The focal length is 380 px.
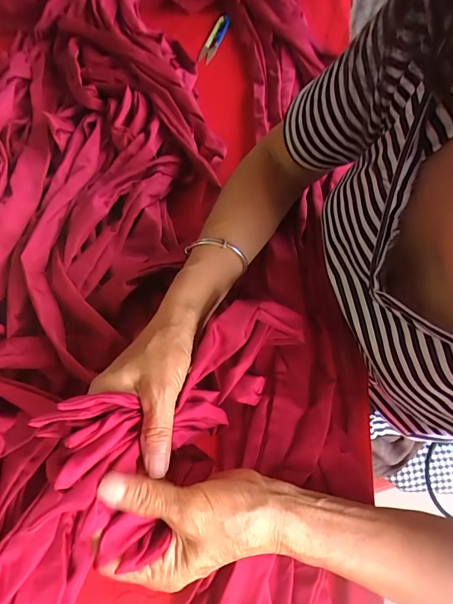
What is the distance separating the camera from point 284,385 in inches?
14.57

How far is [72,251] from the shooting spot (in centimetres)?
40.3

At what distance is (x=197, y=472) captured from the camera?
0.298 m

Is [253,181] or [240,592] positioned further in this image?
[253,181]

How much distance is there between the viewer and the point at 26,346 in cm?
34.9

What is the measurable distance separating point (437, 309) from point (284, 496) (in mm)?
170

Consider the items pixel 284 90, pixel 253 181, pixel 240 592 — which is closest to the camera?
pixel 240 592

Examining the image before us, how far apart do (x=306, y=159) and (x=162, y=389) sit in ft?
0.806

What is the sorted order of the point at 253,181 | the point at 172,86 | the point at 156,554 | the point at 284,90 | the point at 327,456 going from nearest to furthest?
the point at 156,554 → the point at 327,456 → the point at 253,181 → the point at 172,86 → the point at 284,90

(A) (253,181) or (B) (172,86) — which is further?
(B) (172,86)

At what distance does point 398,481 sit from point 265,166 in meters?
0.501

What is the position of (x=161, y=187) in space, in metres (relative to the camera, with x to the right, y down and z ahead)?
(-0.075, -0.130, 0.434)

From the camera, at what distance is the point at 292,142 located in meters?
0.348

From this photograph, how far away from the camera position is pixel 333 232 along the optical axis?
1.124ft

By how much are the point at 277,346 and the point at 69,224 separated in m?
0.261

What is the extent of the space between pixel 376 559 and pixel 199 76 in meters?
0.615

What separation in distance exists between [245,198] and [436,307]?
0.685 feet

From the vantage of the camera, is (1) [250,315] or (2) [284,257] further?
(2) [284,257]

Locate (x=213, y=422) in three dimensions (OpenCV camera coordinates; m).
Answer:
(-0.011, 0.103, 0.323)

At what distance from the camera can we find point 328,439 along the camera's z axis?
34.6 cm

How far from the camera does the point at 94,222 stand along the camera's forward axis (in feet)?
1.324

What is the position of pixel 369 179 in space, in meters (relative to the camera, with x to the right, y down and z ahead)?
(0.110, -0.094, 0.291)

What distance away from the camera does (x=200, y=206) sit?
0.460 meters
